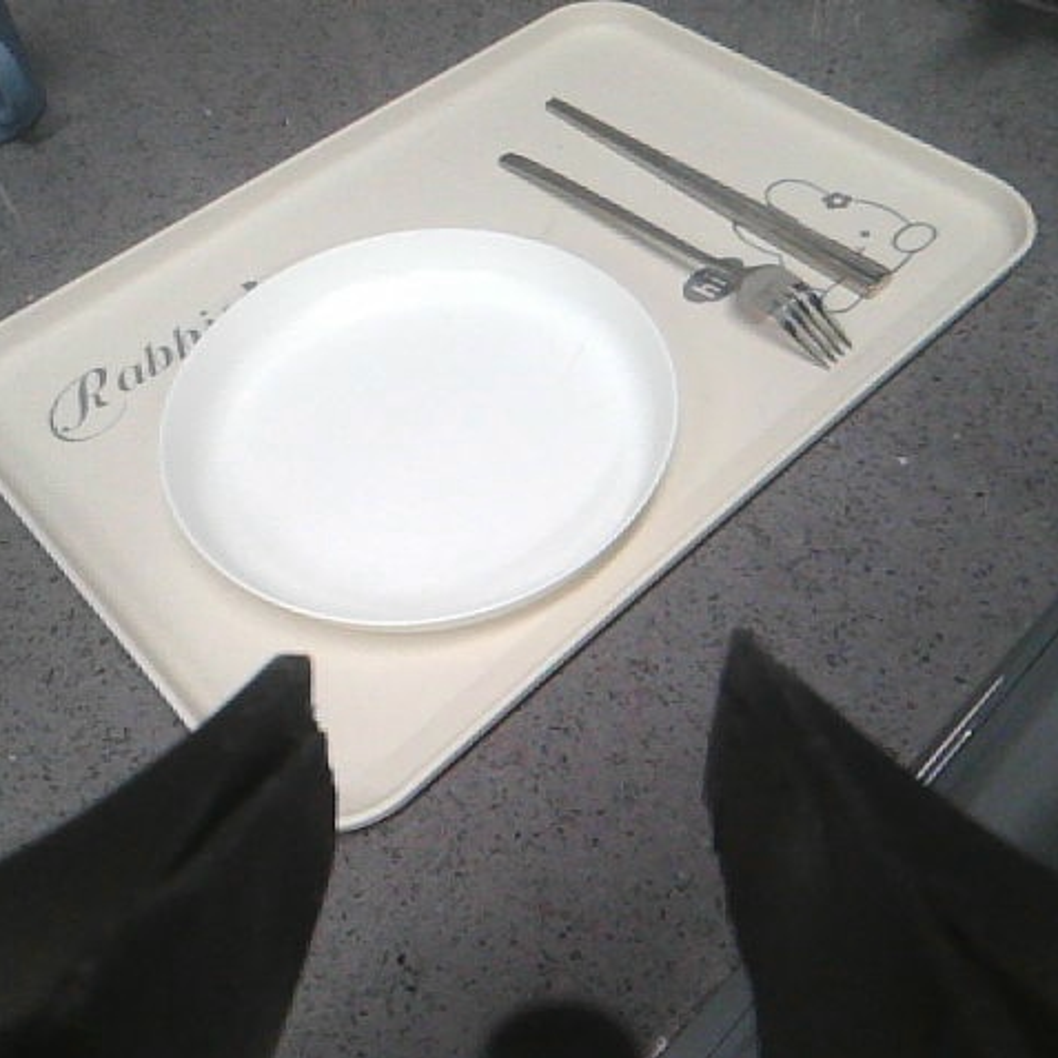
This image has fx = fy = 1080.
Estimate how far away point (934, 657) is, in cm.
33.4
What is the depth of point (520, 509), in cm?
37.6
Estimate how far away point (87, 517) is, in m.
0.389
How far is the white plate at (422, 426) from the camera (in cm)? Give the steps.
Actual span ≈ 18.2 cm
Opposite edges: (163, 428), (675, 428)
Apparent span = 675 - 163 = 512 px
Distance from the camera = focal length · actual span / apparent span = 1080 · 18.2 / 512 = 38.4 cm
